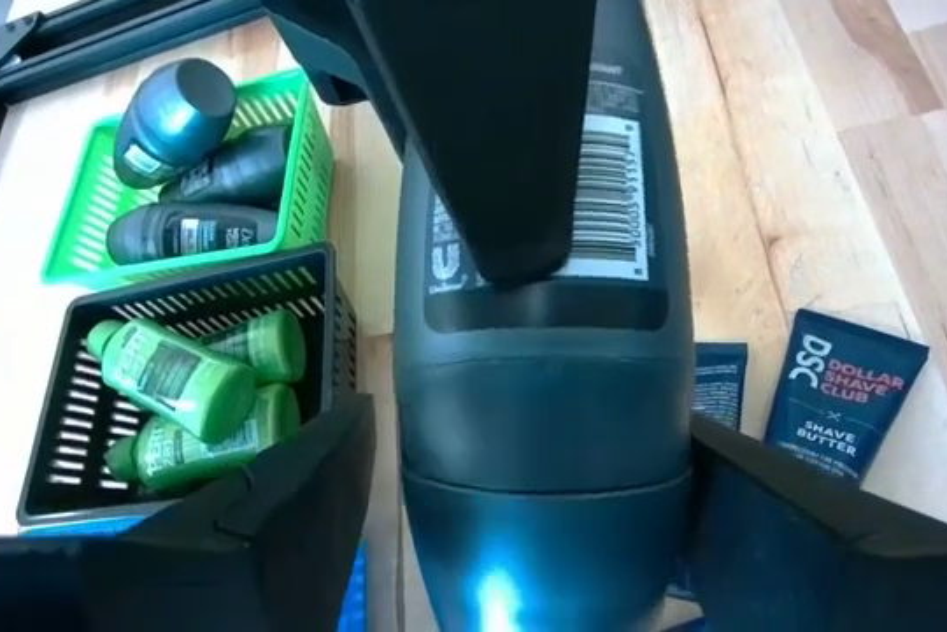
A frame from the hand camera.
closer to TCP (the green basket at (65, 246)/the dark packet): the dark packet
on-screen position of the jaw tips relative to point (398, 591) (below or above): above
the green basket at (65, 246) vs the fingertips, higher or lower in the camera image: higher
